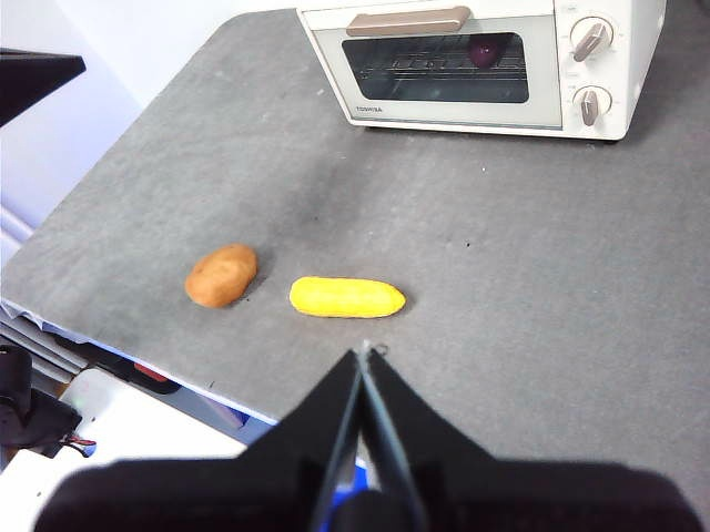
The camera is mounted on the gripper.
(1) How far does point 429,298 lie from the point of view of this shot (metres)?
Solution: ~0.536 m
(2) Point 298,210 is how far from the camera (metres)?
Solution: ~0.689 m
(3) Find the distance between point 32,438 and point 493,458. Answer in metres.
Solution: ~0.633 m
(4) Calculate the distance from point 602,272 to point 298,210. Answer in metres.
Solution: ~0.389 m
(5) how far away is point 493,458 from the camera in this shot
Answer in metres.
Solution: ~0.078 m
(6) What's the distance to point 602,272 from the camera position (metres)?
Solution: ~0.486 m
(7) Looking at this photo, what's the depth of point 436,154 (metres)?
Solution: ~0.660 m
